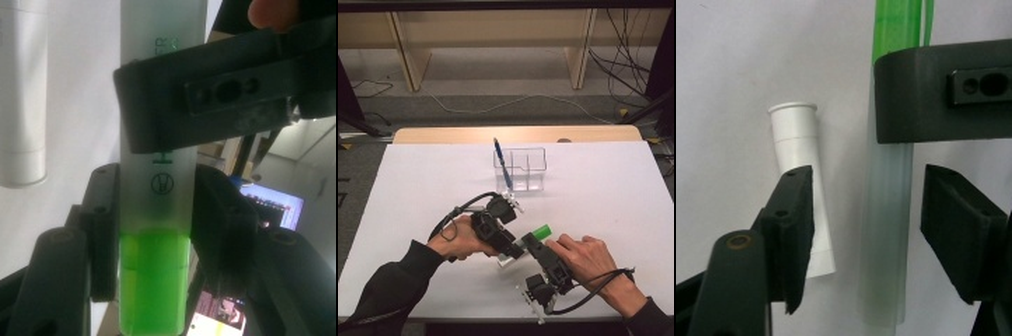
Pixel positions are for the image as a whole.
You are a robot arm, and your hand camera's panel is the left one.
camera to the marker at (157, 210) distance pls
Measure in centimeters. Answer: Looks like 8.1 cm.
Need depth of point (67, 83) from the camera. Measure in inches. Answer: It's 7.3 in away.
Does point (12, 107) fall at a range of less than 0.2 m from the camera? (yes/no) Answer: yes
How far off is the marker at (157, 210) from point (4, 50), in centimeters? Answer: They're about 9.1 cm apart.
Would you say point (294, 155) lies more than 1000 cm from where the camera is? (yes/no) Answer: no
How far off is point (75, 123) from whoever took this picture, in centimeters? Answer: 20.7 cm from the camera.
